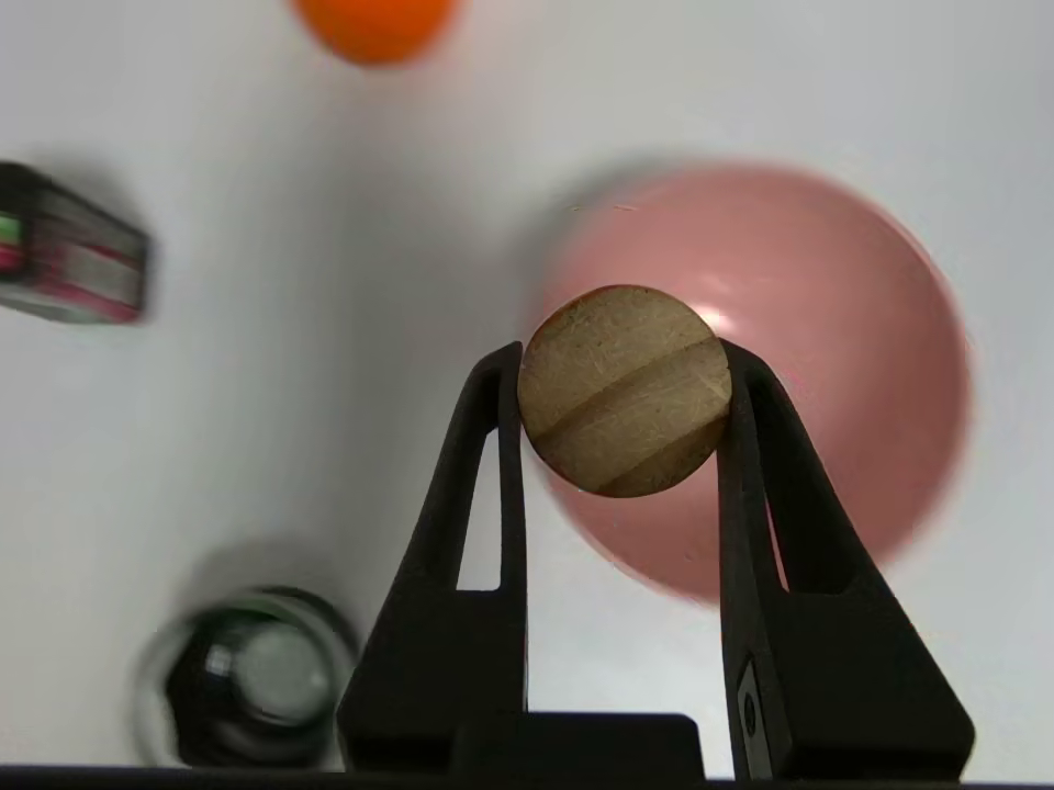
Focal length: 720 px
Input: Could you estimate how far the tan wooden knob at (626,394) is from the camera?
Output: 10.5cm.
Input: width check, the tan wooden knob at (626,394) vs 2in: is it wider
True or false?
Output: False.
